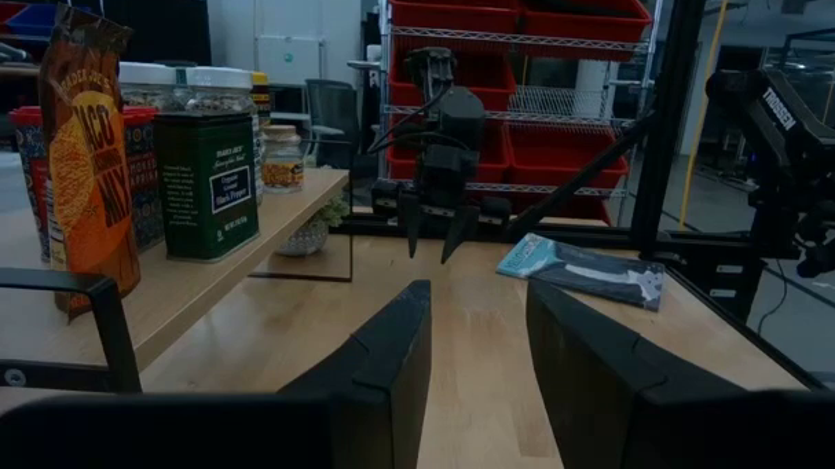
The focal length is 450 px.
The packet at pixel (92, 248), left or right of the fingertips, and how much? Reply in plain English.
The lateral offset of the packet at pixel (92, 248) from the gripper fingertips is 16.1 centimeters to the left.

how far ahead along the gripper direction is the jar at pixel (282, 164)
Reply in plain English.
Moving straight along its axis, the tool tip reaches the level of the jar at pixel (282, 164) after 30.2 centimeters.

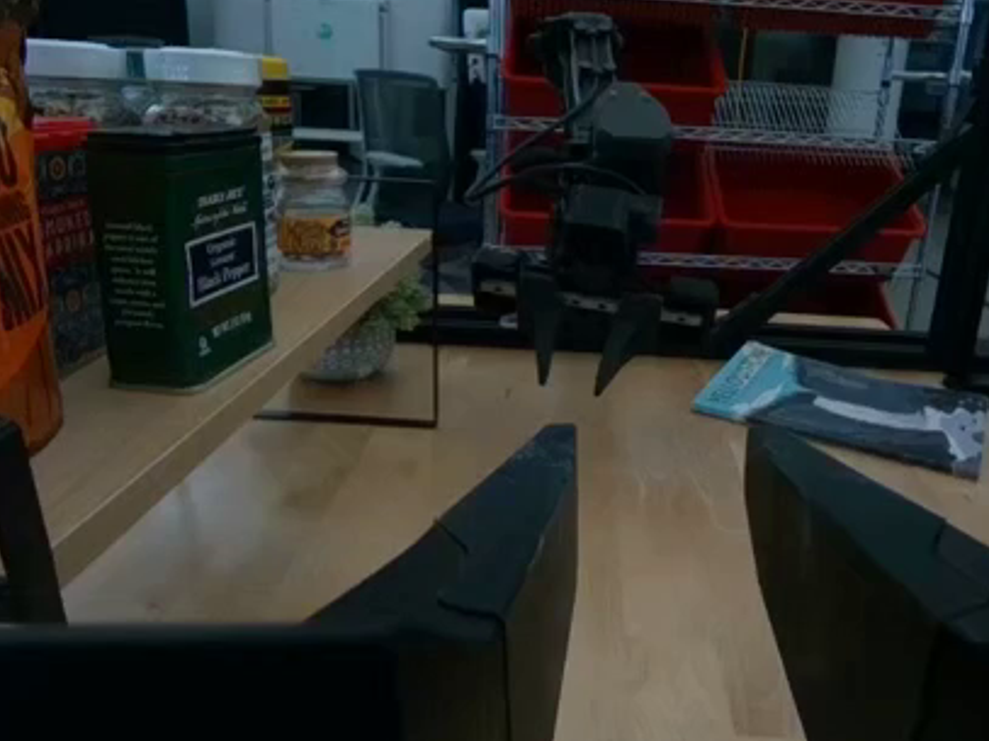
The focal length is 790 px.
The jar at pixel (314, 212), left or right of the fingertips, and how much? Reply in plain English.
The lateral offset of the jar at pixel (314, 212) from the gripper fingertips is 15.7 centimeters to the left.

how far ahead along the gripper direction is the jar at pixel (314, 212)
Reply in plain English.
Moving straight along its axis, the tool tip reaches the level of the jar at pixel (314, 212) after 30.2 centimeters.

